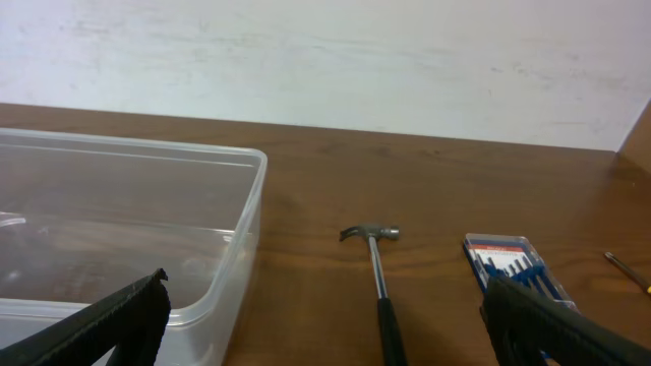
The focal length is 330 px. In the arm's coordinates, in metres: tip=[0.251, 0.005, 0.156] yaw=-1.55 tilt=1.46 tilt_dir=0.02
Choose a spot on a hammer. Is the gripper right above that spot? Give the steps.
Hammer: pixel (378, 280)
Going straight down, the gripper lands: below the picture
Gap right in the picture ≈ 0.059 m
Gap up in the picture ≈ 0.160 m
Picture right, in the arm's axes = (cos(yaw), sin(yaw)) = (cos(-1.55), sin(-1.55)) = (0.021, -1.000)
Picture up, in the arm's axes = (-sin(yaw), cos(yaw)) = (1.000, 0.021)
Move = gap right × picture right + gap up × picture up = 0.059 × (0.021, -1.000) + 0.160 × (1.000, 0.021) = (0.161, -0.056) m
Target = tip + move = (0.251, 0.005) + (0.161, -0.056) = (0.412, -0.051) m
Distance to move = √(0.161² + (-0.056)²) = 0.170 m
Lined up (within 0.02 m)? 0.170 ≥ 0.02, so no
